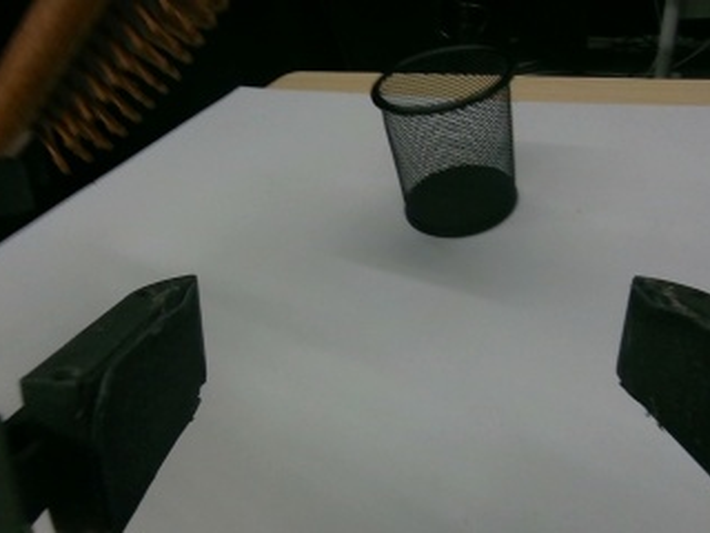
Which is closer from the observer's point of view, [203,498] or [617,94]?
[203,498]

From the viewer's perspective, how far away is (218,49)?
5.031ft

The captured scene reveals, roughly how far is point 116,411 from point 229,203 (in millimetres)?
396

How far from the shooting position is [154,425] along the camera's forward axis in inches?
2.84

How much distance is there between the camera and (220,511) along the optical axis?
0.23 meters

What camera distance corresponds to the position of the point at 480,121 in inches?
10.82

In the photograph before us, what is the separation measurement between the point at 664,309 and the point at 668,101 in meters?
0.44

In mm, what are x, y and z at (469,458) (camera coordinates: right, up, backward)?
(52, -87, -218)

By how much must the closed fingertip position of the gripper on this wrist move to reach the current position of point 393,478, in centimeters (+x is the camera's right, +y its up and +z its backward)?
(0.6, -9.1, -10.8)

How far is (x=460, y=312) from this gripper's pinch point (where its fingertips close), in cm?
17.8

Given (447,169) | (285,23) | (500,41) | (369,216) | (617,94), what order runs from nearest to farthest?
(447,169) → (369,216) → (617,94) → (285,23) → (500,41)

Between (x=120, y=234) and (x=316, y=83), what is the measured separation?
1.167ft

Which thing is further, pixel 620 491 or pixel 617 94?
pixel 617 94

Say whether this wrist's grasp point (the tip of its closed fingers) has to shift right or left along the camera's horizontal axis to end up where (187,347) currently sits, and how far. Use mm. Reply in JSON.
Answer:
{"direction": "left", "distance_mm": 40}

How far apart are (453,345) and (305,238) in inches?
6.19

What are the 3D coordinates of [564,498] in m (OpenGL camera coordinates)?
(0.086, -0.095, -0.195)

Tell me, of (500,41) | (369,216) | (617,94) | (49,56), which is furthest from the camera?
(500,41)

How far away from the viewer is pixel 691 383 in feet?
0.24

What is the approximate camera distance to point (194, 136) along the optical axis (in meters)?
0.58

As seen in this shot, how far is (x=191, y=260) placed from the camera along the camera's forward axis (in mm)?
391

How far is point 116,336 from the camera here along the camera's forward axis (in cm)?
6.8

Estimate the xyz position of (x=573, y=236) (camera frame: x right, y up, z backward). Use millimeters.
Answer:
(139, 19, -302)

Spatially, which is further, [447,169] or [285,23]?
[285,23]

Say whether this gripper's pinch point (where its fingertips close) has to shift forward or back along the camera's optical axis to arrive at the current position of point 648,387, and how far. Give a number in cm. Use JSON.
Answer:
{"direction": "back", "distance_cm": 3.0}

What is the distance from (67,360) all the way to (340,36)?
1752mm

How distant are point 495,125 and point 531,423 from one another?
16.7cm

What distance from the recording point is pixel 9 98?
0.495ft
